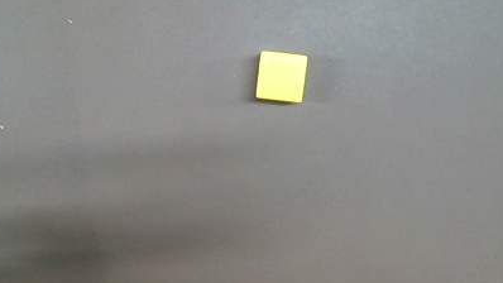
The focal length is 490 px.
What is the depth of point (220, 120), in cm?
58.5
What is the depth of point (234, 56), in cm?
56.5
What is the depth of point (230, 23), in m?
0.556
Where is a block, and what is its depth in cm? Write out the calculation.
Pixel: (282, 76)
Endpoints: (278, 102), (284, 52)
Size in the image = sqrt((284 - 278)^2 + (102 - 52)^2) = 50 px
Actual size ≈ 5.3 cm
Distance from the camera = focal length * actual size / size in the image = 490 * 5.3 / 50 = 51.9 cm
